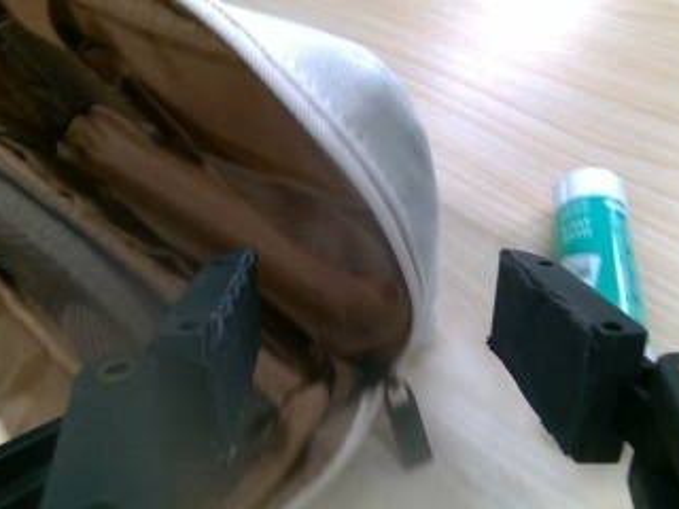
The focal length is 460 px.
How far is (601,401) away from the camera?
0.072m

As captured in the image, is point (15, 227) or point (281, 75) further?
point (15, 227)

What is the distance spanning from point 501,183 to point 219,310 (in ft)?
0.559

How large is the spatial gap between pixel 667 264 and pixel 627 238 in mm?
36

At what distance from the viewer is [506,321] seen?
0.315 feet

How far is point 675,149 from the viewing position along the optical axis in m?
0.215

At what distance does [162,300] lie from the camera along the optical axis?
118 mm

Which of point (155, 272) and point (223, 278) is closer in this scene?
point (223, 278)

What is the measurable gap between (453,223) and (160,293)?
4.94 inches

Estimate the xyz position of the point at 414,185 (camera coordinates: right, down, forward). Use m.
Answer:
(0.015, -0.014, 0.092)

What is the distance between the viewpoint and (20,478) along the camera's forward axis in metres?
0.062

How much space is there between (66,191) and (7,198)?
1.9 cm

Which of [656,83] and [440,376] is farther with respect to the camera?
[656,83]

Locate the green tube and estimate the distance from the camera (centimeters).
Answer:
(597, 238), 15.8 centimeters

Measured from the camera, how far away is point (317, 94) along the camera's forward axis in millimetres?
81

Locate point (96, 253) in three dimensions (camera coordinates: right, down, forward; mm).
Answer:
(-78, 0, 147)

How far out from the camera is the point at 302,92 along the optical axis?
8.1cm

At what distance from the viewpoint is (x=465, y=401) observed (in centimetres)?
15.4
